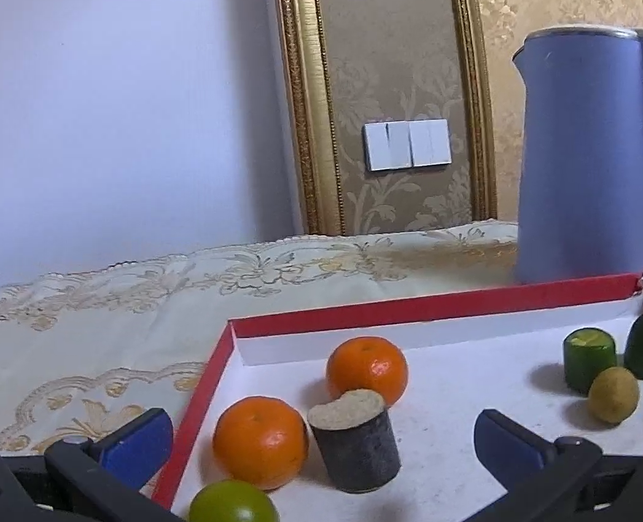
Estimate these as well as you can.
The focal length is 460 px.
1. how far is the surface at (607, 250) from the surface at (596, 101) in real life
Give it in inches. Digits only.
4.7
2. What's the depth of the surface at (273, 263) in this frame in inches? Digits only.
20.7
3. Estimate how far the surface at (116, 392) lies from the surface at (530, 304) in the physical scene. Give it in inches. Digits only.
11.6
